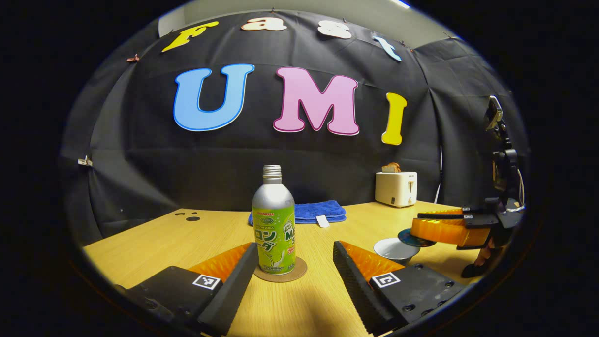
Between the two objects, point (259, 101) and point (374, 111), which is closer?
point (259, 101)

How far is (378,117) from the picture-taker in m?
0.659

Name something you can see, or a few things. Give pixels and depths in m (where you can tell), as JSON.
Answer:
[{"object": "dark blue lid", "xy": [412, 238]}, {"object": "white teacup", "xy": [393, 249]}, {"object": "folded blue towel", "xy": [319, 212], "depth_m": 0.533}, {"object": "round brown coaster", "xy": [294, 273], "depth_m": 0.217}]

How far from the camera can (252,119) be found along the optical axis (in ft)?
1.739

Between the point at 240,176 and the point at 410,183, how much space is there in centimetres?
71.5

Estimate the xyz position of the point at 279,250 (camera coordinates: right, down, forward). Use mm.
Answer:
(-28, 140, 206)

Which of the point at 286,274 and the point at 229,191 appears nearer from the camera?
the point at 286,274

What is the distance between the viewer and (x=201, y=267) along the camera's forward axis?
76 mm

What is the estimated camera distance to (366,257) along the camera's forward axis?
102mm

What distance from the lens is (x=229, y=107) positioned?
0.494m

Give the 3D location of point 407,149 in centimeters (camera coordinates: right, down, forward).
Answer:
(57.8, -11.9, 69.3)

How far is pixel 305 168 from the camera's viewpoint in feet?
2.018

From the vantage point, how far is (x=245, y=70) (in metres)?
0.486

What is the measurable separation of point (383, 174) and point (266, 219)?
662mm

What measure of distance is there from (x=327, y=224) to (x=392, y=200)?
374 mm

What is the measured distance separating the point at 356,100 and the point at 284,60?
0.373m

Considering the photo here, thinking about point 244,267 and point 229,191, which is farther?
point 229,191

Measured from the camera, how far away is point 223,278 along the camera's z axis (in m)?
0.070
